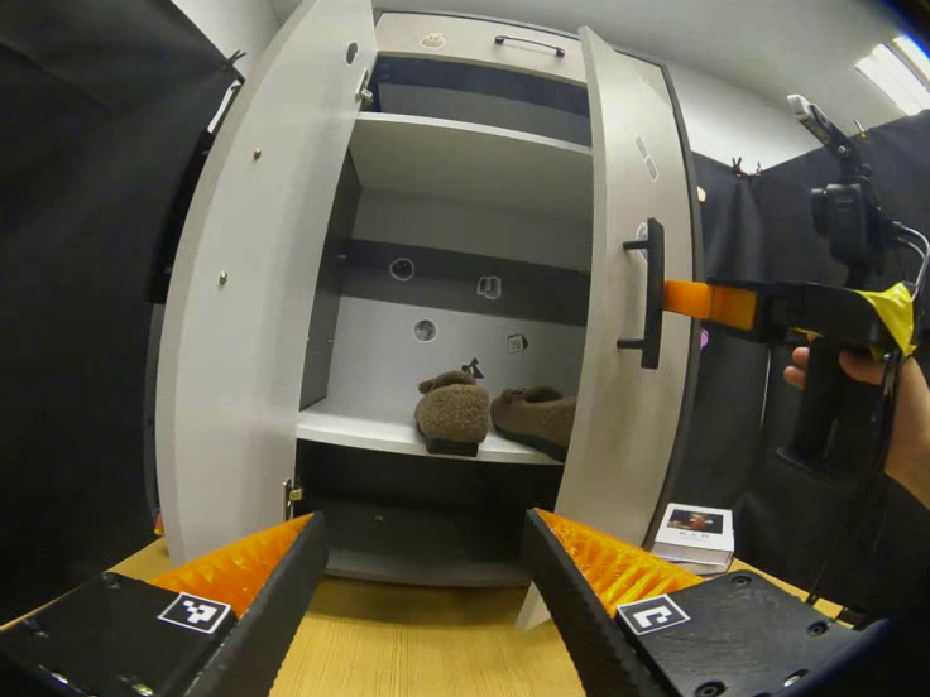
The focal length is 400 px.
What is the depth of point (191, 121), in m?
0.837
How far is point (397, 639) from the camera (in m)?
0.480
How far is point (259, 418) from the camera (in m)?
0.319
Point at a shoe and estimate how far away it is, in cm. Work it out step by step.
Pixel: (451, 409)
Edges: (416, 410), (488, 415)
Span in pixels = √((488 − 416)² + (415 − 410)²) = 72 px
Real span ≈ 7.7 cm
Distance = focal length × real span / span in pixels = 400 × 7.7 / 72 = 42.8 cm
